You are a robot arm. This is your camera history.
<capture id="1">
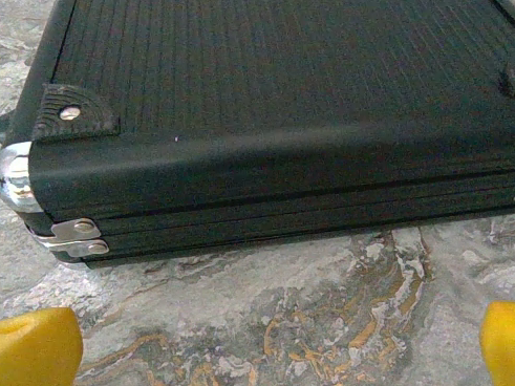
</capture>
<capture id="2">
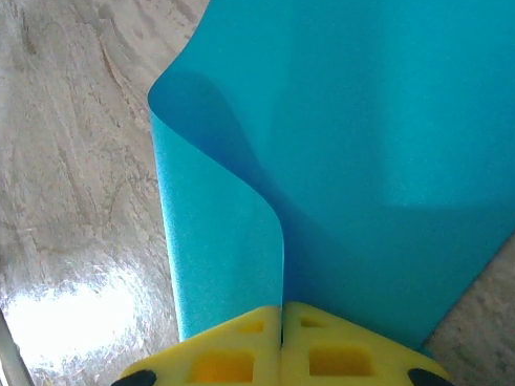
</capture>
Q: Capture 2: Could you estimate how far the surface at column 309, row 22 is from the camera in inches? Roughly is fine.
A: 4 inches
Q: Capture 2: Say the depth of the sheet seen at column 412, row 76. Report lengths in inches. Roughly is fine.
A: 3 inches
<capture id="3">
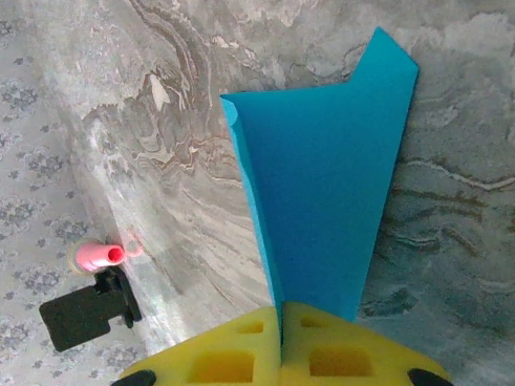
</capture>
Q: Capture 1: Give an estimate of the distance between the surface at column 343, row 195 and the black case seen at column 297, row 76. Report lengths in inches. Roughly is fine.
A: 2 inches
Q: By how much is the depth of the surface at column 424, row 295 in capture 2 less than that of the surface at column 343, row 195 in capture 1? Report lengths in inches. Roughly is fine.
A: 3 inches
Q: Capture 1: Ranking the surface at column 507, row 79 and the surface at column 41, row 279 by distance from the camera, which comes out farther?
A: the surface at column 41, row 279
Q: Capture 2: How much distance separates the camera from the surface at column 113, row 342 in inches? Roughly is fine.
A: 7 inches
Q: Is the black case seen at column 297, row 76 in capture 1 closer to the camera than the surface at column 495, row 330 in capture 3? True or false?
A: false
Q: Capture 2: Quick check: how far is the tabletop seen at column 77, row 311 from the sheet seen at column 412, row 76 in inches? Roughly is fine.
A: 7 inches
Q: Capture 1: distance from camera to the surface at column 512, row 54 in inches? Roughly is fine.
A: 6 inches
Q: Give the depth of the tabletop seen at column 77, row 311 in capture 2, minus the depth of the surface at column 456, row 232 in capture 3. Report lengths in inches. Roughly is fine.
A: 4 inches
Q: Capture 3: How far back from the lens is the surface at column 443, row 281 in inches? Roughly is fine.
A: 4 inches
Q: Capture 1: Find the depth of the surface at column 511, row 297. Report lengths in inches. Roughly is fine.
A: 6 inches
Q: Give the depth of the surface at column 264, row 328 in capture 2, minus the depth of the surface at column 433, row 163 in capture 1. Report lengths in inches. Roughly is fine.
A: -2 inches
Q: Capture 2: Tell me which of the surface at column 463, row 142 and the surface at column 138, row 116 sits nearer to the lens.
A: the surface at column 463, row 142
